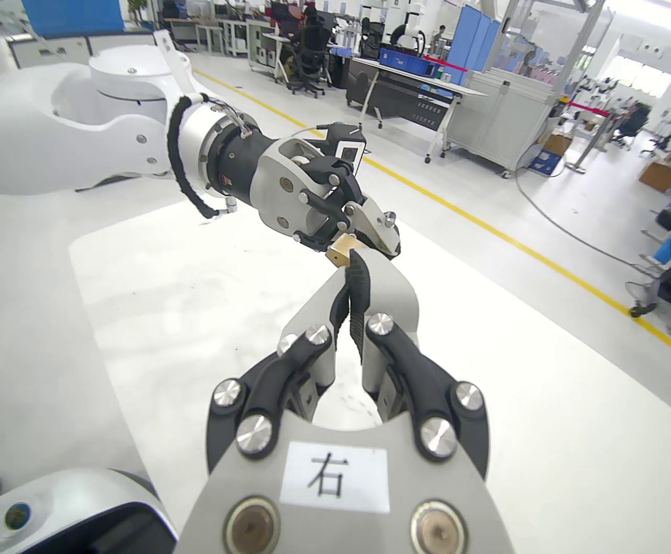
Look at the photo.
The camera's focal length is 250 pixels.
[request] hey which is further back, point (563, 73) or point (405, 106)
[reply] point (405, 106)
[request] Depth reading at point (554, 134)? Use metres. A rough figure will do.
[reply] 3.0 m
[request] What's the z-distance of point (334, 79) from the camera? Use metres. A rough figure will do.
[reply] 4.9 m
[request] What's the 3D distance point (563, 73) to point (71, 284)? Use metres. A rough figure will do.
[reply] 4.1 m
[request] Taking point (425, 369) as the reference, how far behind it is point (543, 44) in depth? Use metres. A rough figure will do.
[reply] 2.2 m
